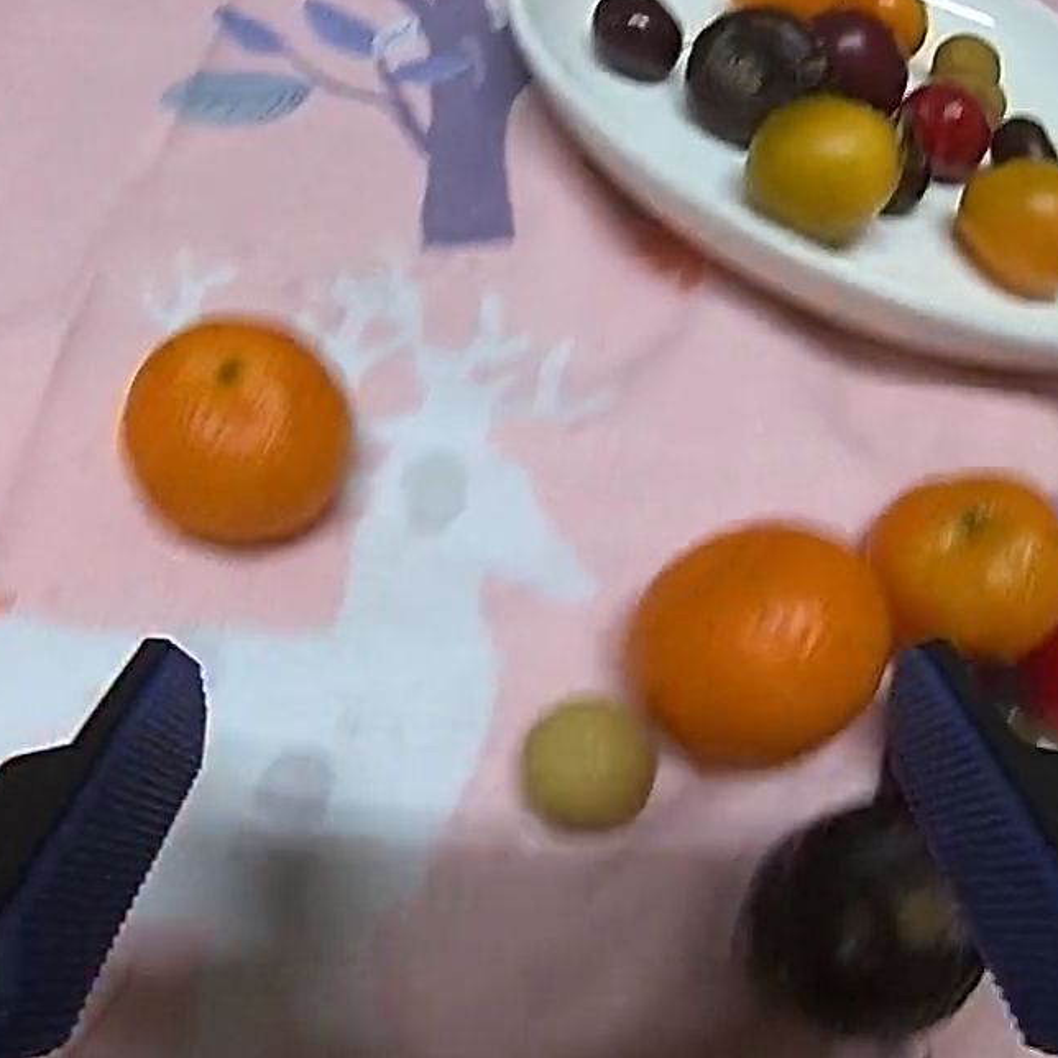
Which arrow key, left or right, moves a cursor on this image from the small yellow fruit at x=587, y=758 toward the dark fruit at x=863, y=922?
Right
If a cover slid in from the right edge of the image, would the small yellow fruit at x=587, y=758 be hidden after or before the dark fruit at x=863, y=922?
After
